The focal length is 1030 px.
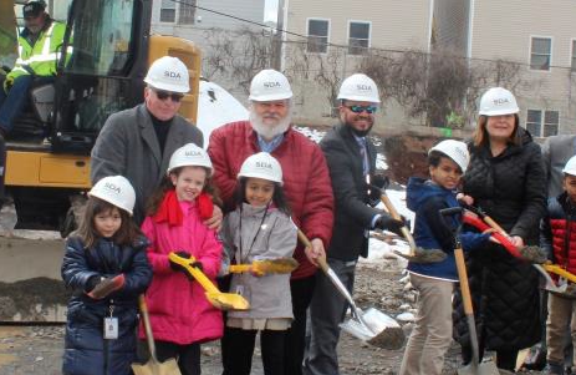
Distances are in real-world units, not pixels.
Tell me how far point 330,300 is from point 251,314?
766 mm

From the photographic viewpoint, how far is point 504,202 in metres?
5.96

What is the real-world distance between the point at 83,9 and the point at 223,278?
3.95 metres

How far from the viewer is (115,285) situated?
186 inches

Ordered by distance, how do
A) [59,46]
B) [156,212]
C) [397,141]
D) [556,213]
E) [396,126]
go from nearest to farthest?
[156,212] → [556,213] → [59,46] → [397,141] → [396,126]

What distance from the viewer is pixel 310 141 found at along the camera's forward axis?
5.78 meters

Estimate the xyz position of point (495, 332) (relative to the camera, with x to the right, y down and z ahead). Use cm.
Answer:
(121, 84, 597)

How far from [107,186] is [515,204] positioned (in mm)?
2394

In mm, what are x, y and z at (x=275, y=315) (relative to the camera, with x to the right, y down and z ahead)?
(-63, 652, 5262)

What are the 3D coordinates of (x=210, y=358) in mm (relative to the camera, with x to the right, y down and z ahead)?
(-575, 1272, 7729)

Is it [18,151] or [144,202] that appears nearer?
[144,202]

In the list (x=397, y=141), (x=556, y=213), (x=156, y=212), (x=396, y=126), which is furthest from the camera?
(x=396, y=126)

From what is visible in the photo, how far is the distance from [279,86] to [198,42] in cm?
2552

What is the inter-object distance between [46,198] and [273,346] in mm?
4440

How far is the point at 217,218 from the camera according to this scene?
5250 mm

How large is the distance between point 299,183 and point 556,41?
2738cm

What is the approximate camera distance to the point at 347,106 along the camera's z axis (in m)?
5.90

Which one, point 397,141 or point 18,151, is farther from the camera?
point 397,141

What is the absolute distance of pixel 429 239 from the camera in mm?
5817

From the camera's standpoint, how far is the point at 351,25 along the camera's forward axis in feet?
102

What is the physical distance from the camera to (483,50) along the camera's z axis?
31.4 meters

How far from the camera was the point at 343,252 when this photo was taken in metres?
6.00
